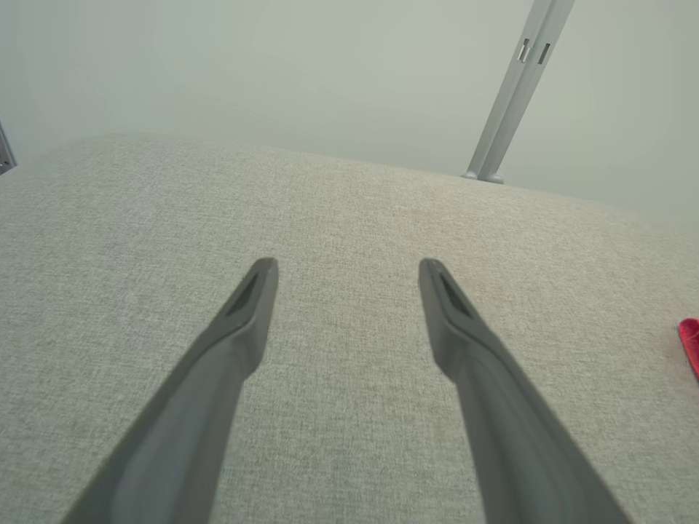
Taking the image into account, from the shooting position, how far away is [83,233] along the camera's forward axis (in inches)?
8.76

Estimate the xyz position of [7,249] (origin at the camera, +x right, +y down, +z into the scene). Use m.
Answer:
(-0.207, -0.007, 0.204)

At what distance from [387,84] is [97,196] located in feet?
1.57

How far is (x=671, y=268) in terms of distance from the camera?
305 mm

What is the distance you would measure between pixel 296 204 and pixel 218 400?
0.746 feet

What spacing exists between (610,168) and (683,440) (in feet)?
2.30

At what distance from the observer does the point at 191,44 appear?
0.53 m

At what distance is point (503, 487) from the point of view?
6.2 cm

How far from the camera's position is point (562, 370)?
0.20 m

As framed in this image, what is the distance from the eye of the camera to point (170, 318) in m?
0.18

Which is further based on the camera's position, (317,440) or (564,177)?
(564,177)

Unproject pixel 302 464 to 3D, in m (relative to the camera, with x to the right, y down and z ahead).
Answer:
(-0.019, 0.082, 0.146)

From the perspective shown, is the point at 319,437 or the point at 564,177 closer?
the point at 319,437

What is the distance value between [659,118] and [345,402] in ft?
2.67

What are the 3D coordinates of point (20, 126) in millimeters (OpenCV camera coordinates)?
(-590, -244, 596)

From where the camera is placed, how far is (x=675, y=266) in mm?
308

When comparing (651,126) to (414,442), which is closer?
(414,442)

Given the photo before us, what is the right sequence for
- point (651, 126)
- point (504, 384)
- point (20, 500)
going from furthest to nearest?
point (651, 126) → point (20, 500) → point (504, 384)

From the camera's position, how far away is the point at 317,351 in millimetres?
184

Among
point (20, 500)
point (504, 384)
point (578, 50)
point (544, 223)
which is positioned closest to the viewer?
point (504, 384)

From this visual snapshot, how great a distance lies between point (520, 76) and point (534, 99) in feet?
0.18

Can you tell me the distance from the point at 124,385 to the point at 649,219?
483mm

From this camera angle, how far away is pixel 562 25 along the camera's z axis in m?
0.52
